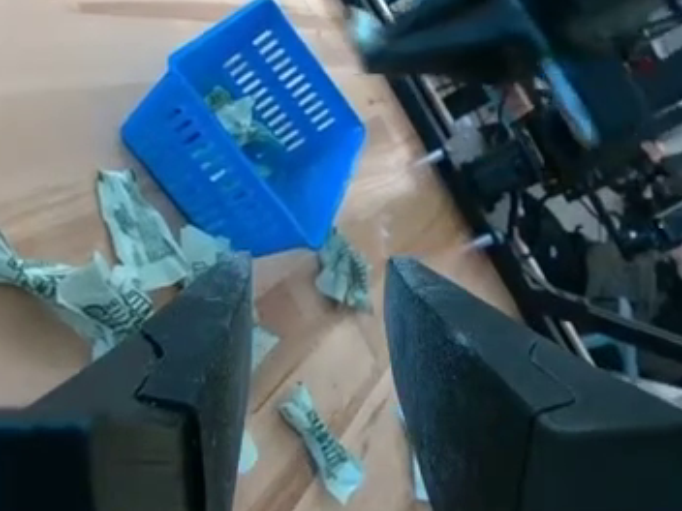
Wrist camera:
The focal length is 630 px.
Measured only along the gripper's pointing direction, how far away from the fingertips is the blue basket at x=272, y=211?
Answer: I'd say 0.176 m.
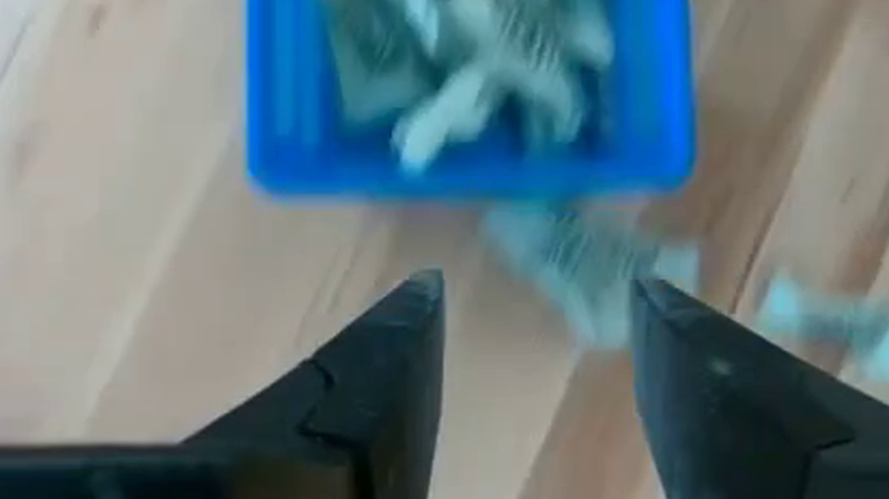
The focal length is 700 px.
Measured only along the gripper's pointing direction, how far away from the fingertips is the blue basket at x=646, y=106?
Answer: I'd say 0.093 m.
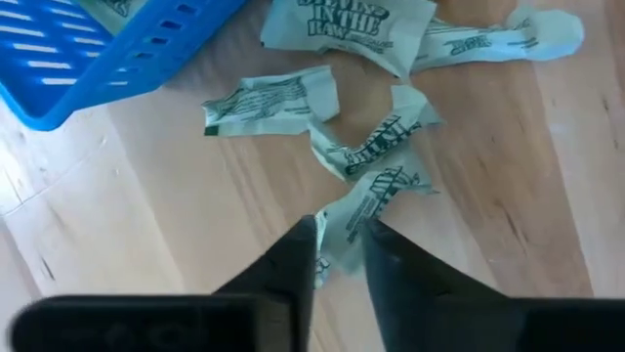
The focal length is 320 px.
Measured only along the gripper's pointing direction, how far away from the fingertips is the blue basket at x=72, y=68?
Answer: I'd say 0.022 m.
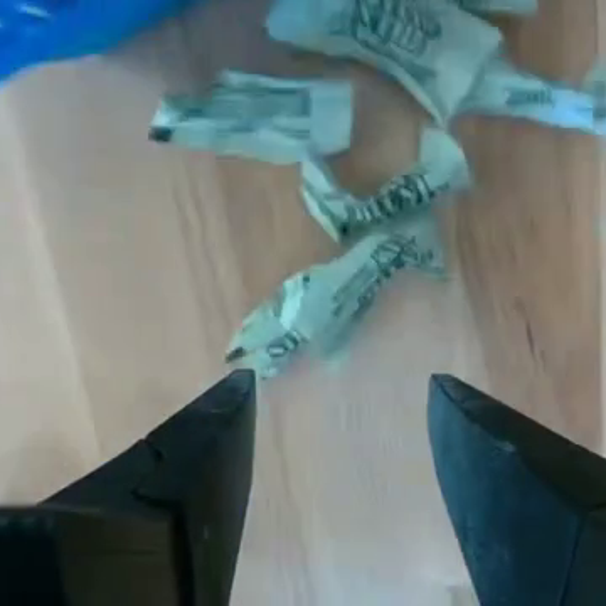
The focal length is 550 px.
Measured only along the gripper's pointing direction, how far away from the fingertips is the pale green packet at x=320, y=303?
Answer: I'd say 0.061 m.
